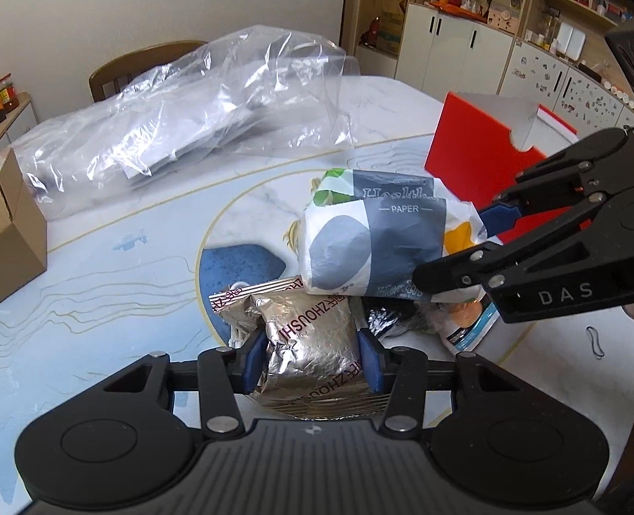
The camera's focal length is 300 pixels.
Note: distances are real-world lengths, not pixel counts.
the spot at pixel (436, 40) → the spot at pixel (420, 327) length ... 244.0 centimetres
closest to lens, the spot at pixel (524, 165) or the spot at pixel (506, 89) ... the spot at pixel (524, 165)
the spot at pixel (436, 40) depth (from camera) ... 174.3 centimetres
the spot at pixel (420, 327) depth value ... 20.6 centimetres
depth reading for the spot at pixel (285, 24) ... 93.8 centimetres
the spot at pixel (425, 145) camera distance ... 39.7 centimetres
